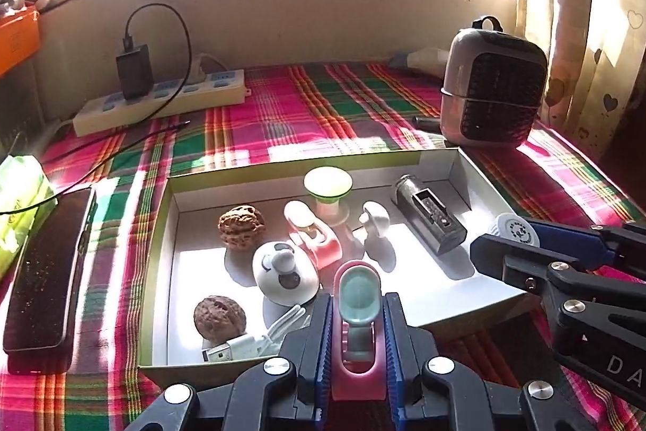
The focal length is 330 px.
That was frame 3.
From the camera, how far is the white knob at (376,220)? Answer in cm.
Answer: 21.9 cm.
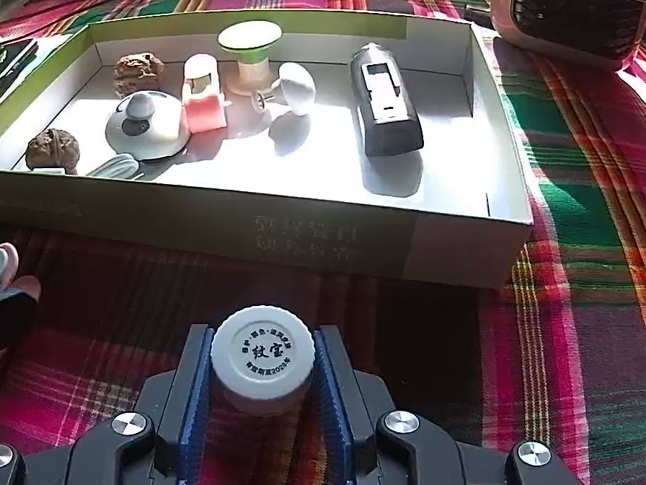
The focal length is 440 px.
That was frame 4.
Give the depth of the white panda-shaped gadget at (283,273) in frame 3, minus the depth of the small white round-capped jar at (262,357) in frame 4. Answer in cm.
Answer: 7.3 cm.
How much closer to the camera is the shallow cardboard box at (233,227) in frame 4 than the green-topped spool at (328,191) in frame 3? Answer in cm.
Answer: 7.2 cm.
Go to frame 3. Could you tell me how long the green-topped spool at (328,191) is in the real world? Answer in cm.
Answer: 4.4 cm.
